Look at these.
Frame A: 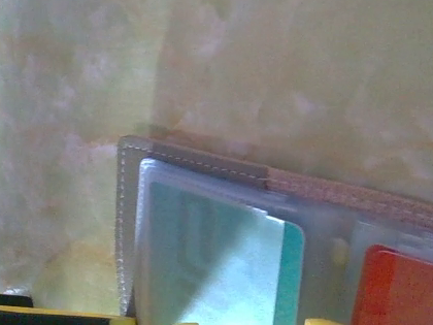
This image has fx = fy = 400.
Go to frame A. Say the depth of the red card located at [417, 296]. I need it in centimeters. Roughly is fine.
8
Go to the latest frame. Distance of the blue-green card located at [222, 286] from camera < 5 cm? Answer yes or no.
No.
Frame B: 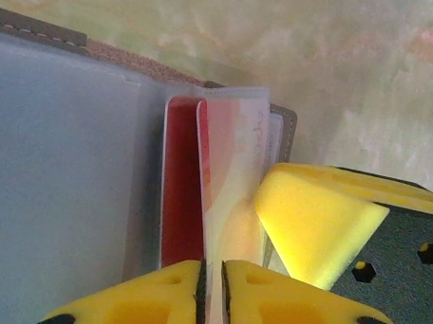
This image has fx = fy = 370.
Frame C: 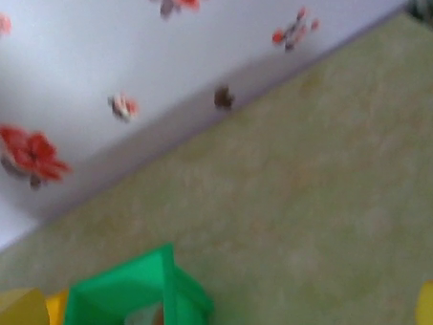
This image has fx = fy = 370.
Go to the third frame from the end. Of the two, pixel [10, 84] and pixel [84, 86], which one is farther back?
pixel [10, 84]
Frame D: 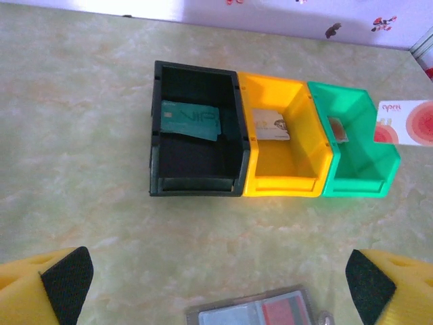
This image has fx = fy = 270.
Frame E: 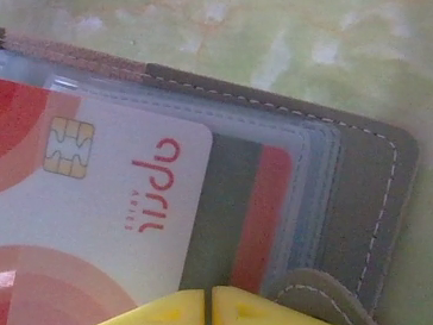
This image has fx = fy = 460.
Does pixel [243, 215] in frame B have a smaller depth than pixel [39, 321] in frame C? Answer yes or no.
No.
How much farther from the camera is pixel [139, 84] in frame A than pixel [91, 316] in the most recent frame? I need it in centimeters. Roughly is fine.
5
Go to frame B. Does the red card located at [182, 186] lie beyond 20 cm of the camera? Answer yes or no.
No.
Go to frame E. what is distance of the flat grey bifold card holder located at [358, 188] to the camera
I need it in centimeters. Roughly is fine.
9
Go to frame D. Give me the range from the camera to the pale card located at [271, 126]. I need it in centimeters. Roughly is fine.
45
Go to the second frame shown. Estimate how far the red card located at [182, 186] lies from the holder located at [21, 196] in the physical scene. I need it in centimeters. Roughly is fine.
5
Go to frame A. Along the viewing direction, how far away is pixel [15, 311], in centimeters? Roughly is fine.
10
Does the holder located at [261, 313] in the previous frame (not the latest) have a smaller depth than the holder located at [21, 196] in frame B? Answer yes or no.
No.
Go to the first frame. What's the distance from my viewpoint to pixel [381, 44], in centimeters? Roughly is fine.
9
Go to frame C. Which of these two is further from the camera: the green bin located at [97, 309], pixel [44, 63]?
pixel [44, 63]
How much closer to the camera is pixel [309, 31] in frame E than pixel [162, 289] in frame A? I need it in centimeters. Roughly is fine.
3
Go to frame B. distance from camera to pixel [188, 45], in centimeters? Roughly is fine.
11
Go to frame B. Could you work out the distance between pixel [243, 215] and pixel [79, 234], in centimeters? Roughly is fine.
6
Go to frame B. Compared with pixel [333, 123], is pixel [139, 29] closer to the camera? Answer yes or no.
Yes.
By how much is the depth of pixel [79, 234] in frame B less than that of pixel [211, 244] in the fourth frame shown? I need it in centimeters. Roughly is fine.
25
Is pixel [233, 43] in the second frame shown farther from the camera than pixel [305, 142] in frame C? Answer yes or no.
No.
